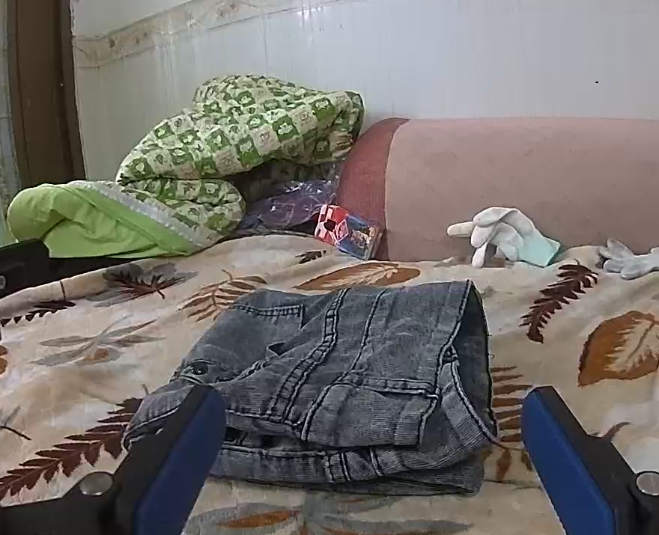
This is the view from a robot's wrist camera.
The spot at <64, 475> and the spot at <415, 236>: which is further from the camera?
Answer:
The spot at <415, 236> is the farther one.
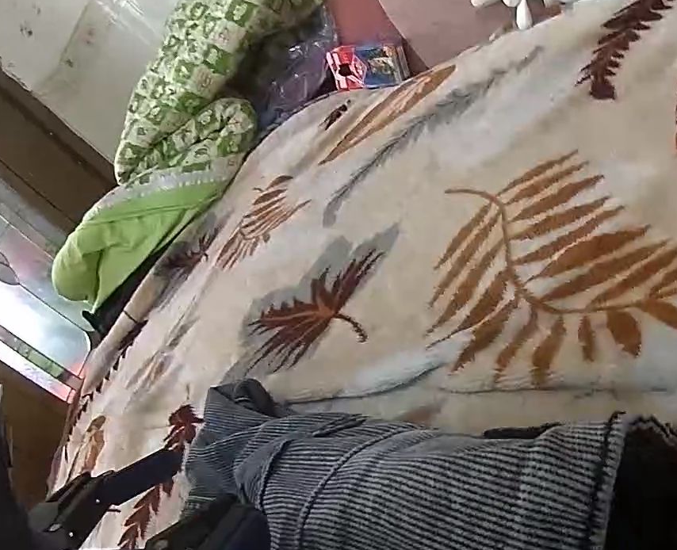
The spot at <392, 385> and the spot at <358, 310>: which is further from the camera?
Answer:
The spot at <358, 310> is the farther one.
